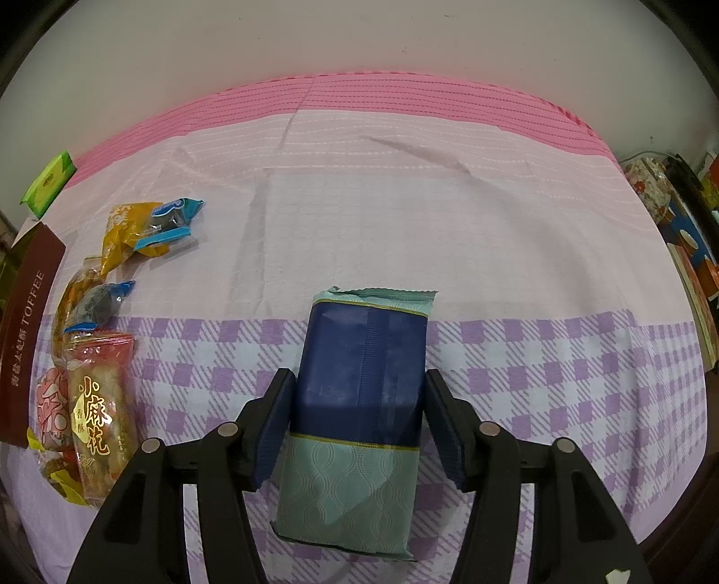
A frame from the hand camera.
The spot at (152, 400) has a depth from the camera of 11.6 centimeters.
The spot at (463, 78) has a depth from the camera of 29.5 centimeters.
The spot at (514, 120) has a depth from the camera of 25.9 centimeters.
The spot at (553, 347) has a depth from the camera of 13.0 centimeters.
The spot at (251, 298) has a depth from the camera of 14.2 centimeters.
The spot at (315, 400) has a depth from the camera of 10.0 centimeters.
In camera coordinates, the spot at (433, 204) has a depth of 17.4 centimeters.
